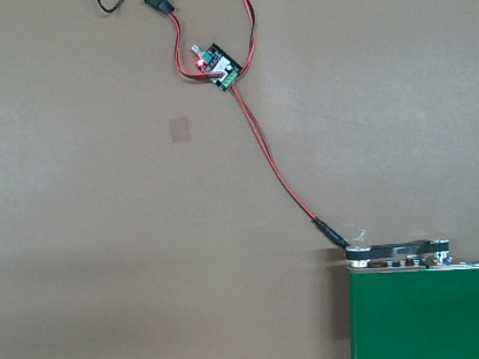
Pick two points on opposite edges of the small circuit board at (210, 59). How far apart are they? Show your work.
Real span: about 6.5 cm
Opposite edges: (194, 46), (234, 80)
Apparent span = sqrt((234 - 194)^2 + (80 - 46)^2) = 52 px
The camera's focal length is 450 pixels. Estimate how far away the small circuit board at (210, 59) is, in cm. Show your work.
Depth = focal length * real span / apparent span = 450 * 6.5 / 52 = 56.2 cm
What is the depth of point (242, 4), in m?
0.532
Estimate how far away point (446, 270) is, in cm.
48.0
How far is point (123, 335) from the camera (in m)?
0.586
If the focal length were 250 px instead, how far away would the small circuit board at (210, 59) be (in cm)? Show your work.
Depth = focal length * real span / apparent span = 250 * 6.5 / 52 = 31.2 cm
